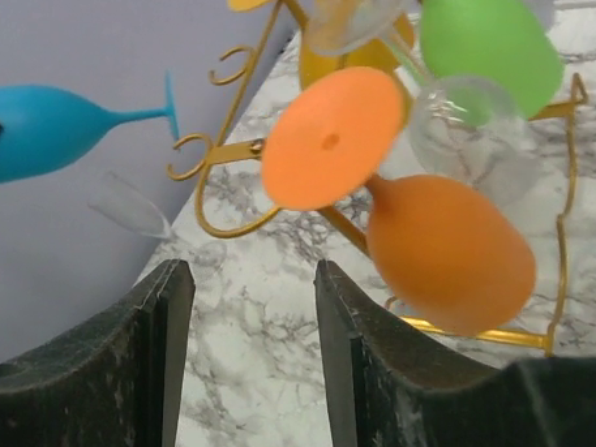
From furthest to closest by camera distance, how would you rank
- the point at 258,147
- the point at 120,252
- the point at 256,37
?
the point at 256,37 → the point at 120,252 → the point at 258,147

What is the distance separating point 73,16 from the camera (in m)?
0.75

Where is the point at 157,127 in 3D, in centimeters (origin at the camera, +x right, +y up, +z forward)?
(-24.7, 16.9, 88.0)

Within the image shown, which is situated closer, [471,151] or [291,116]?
[291,116]

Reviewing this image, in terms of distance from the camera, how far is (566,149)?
53.9cm

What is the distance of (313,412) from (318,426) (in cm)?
1.7

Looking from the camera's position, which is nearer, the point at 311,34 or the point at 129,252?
the point at 311,34

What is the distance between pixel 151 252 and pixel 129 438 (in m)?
0.86

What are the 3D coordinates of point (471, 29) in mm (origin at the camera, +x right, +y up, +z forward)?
(112, 125, 329)

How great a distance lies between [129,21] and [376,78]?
70.8cm

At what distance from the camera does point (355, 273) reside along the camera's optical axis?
616mm

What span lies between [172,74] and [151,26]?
0.09m

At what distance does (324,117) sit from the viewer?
239mm

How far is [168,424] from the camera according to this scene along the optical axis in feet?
0.38

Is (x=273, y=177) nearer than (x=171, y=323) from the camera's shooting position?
No

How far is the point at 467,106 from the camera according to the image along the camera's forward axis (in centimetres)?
31.1

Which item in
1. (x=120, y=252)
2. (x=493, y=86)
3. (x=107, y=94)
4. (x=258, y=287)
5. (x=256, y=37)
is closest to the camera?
(x=493, y=86)

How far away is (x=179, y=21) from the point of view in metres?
0.86

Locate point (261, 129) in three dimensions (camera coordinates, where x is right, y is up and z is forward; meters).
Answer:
(-0.064, 0.162, 0.877)

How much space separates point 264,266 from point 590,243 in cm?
39.1

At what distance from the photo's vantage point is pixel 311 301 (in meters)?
0.63

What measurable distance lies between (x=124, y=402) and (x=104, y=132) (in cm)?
40.5

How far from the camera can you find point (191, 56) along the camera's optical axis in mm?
894
